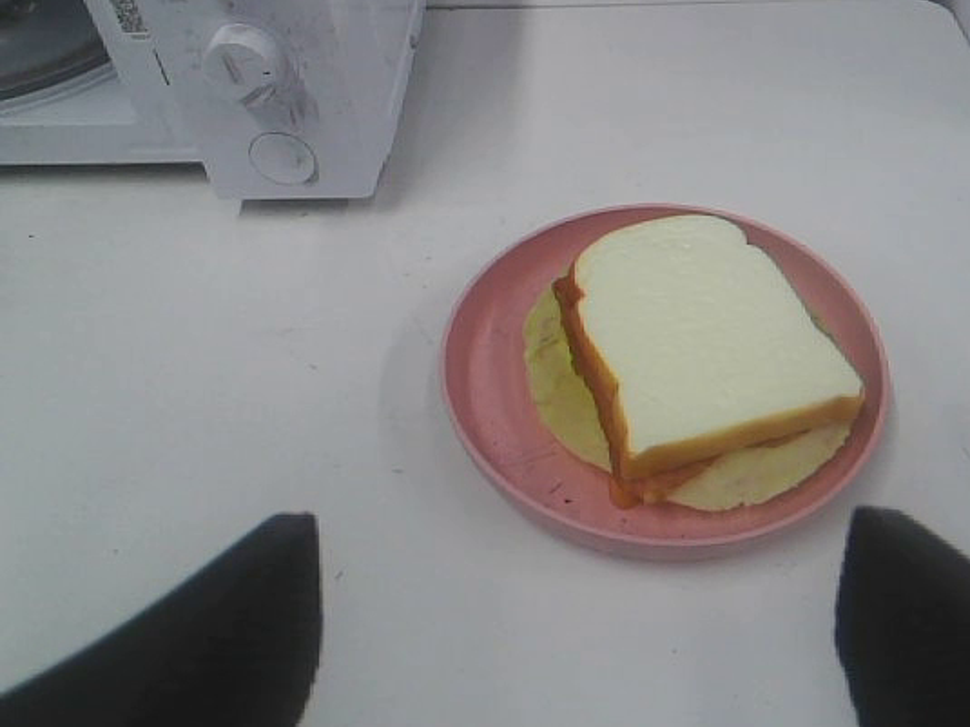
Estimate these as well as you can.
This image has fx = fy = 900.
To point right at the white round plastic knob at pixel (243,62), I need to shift 0.155 metres to the left and 0.041 metres up.
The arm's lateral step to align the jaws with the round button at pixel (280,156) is 0.157 metres to the left.
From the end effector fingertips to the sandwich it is 0.278 metres.
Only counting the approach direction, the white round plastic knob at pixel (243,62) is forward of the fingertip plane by 0.363 metres.
